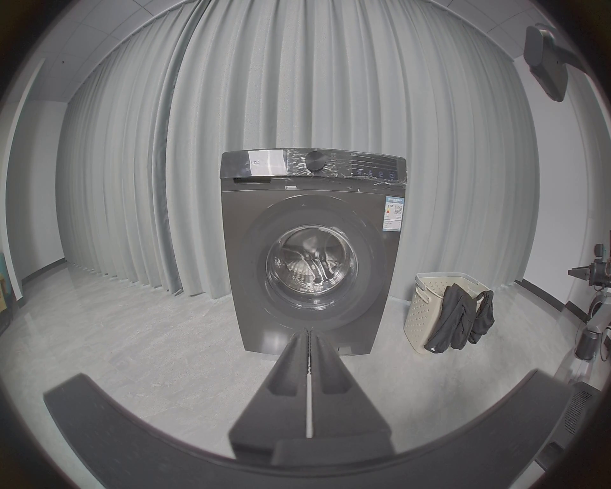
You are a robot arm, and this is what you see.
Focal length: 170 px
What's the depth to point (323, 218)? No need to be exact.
About 18 in from the camera.
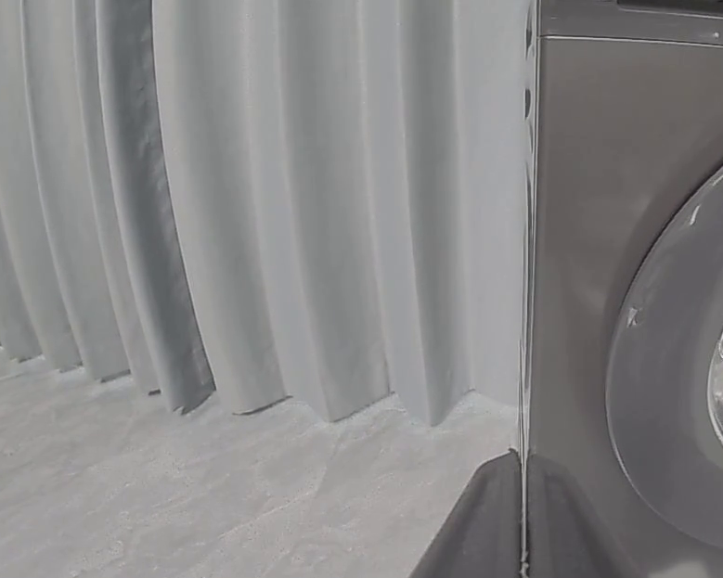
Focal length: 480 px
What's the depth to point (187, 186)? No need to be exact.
About 35 in from the camera.
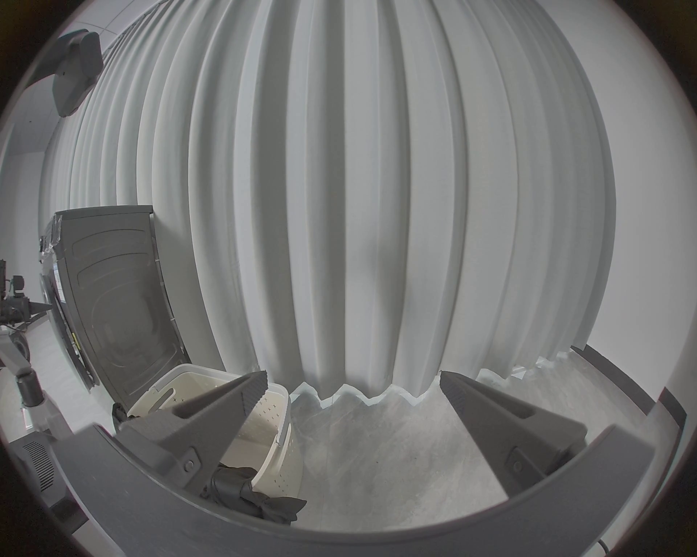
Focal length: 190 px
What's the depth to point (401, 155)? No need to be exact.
About 19 in from the camera.
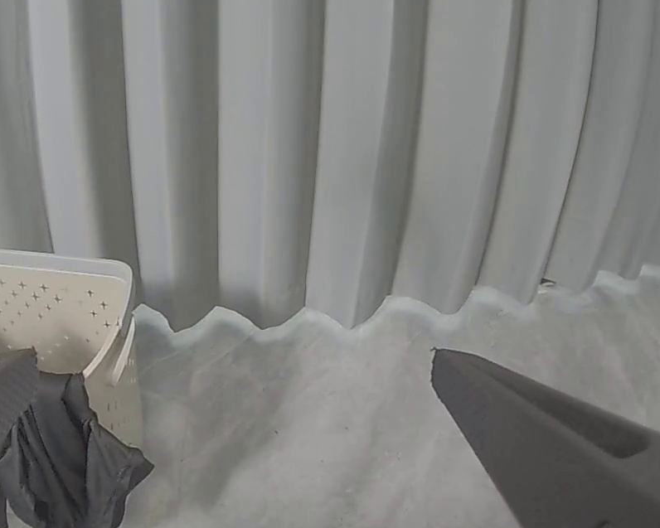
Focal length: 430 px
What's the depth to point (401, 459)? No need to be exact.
About 31 in from the camera.
